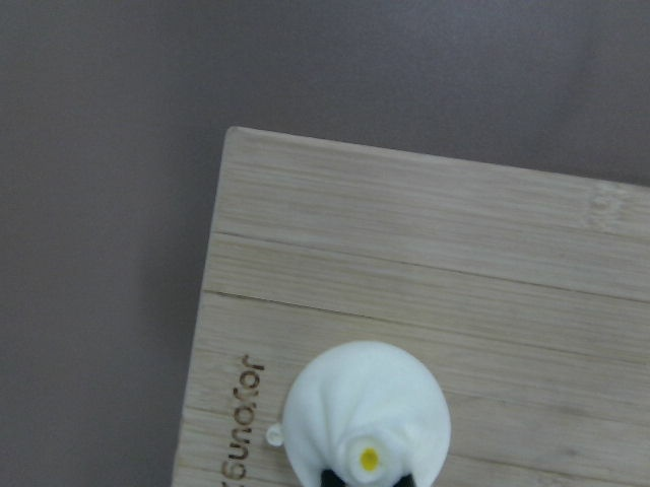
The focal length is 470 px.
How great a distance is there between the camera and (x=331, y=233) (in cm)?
18.0

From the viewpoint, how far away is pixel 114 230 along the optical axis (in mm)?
196

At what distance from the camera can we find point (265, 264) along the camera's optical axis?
18.0cm

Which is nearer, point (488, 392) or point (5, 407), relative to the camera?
point (488, 392)

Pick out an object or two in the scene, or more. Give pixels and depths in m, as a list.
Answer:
- wooden cutting board (427,232): 0.178 m
- bun (367,421): 0.144 m

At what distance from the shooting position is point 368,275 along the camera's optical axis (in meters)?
0.179

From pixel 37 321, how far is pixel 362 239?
0.462 feet

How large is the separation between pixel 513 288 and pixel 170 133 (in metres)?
0.150

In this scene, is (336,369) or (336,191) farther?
(336,191)

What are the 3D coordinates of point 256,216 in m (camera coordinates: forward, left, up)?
(0.181, 0.027, 0.010)

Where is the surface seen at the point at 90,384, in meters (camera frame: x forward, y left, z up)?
(0.196, 0.098, -0.059)

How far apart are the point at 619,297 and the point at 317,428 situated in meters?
0.122

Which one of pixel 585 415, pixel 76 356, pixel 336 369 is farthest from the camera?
pixel 76 356

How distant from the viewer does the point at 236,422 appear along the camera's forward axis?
182 mm

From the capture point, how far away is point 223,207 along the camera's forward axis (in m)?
0.181

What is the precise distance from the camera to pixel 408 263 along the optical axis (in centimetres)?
17.9

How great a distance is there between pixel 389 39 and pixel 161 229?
122 millimetres

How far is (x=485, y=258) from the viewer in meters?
0.178
